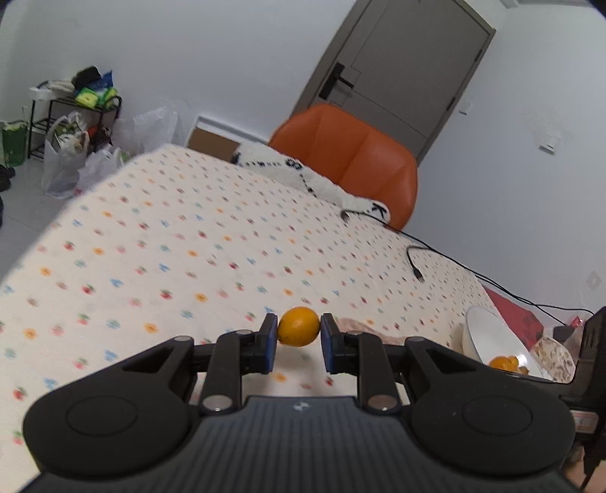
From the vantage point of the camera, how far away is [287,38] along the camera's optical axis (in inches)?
47.02

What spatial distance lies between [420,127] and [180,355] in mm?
1855

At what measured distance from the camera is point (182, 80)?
1258 millimetres

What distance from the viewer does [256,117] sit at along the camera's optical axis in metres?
1.454

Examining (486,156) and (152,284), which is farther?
(486,156)

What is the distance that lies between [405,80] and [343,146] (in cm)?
99.8

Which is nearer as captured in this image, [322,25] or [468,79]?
[322,25]

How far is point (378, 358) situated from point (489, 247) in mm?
1254

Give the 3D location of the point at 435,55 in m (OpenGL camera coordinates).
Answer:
(0.817, 1.205, -1.256)

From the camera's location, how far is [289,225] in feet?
1.141

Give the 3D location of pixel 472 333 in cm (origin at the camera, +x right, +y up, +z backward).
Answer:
(22.9, -10.6, -31.6)

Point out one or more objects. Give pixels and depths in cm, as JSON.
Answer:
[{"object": "small orange fruit", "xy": [298, 325], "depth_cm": 14.3}, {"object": "bowl", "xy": [492, 336], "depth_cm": 33.5}]

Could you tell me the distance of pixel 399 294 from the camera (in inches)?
13.40

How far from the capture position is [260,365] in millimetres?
101

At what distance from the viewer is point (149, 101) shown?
1288 mm

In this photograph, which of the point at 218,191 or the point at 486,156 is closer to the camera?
the point at 218,191

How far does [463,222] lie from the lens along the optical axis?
1.227 meters

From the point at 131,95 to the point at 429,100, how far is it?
1.799 metres
